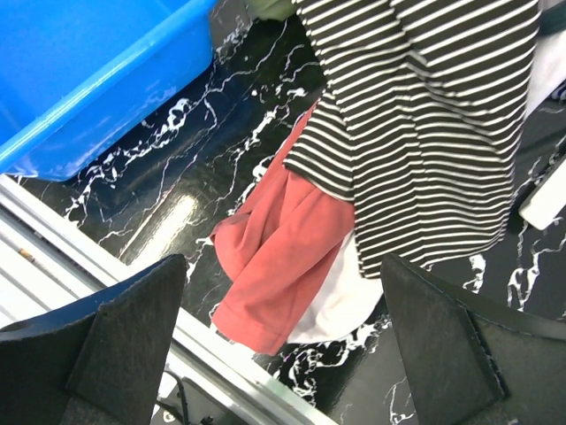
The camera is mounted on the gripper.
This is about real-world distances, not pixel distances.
- Please give distance of the spot at (200, 411) from the spot at (167, 159).
- 283 millimetres
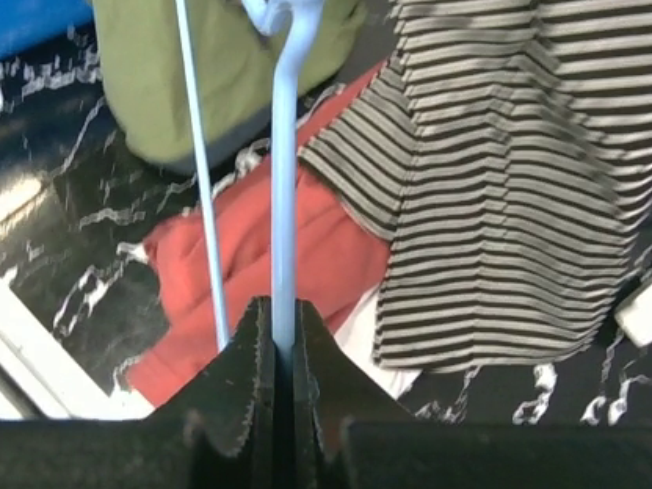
- Please give distance of the spot at (367, 361) from the spot at (96, 8).
- 273 millimetres
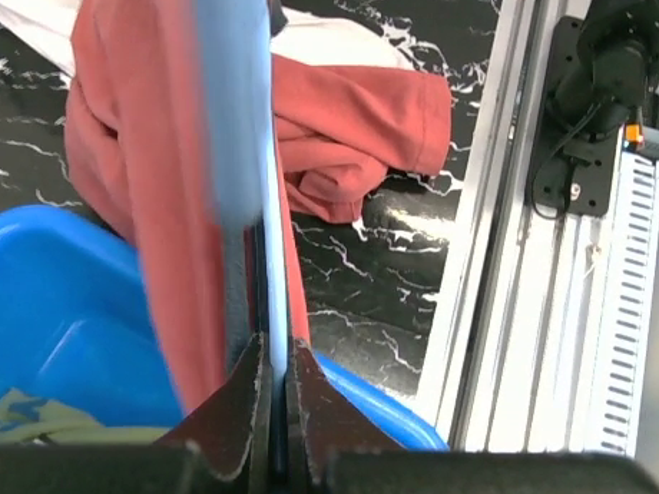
- Please give distance of the spot at (550, 183) from the spot at (324, 249).
- 205 millimetres
